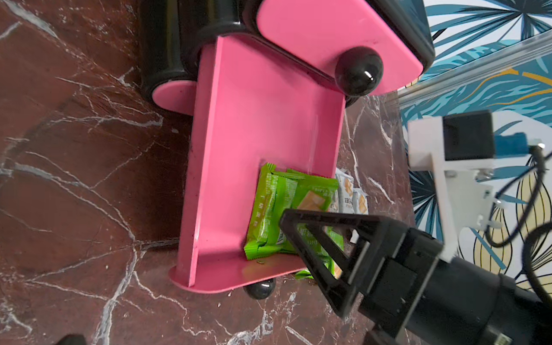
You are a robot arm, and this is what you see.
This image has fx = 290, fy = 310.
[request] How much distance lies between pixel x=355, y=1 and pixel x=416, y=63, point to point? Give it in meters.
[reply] It's about 0.105 m.
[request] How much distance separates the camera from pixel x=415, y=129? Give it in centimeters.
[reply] 22.4 cm from the camera.
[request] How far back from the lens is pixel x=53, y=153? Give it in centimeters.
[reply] Around 17.8 cm.
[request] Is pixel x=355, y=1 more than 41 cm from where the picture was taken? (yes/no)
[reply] no
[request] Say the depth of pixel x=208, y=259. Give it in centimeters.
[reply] Depth: 22.7 cm.
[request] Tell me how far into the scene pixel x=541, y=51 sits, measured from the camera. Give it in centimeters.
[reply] It's roughly 77.4 cm from the lens.
